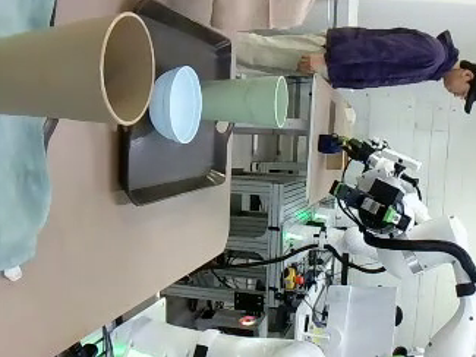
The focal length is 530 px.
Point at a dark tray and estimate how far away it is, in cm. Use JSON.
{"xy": [158, 168], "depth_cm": 80.6}
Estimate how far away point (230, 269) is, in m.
2.776
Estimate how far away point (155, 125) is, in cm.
72.4
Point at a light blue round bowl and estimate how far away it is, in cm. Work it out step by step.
Position in the image: (177, 91)
Edge pixels: (175, 69), (175, 141)
Size in pixels = 141 − 69 = 72 px
Physical size ≈ 10.1 cm
Depth = focal length × physical size ÷ size in pixels = 530 × 10.1 ÷ 72 = 74.3 cm
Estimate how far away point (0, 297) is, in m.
0.469
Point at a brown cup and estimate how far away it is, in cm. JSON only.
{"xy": [87, 72], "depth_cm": 34.6}
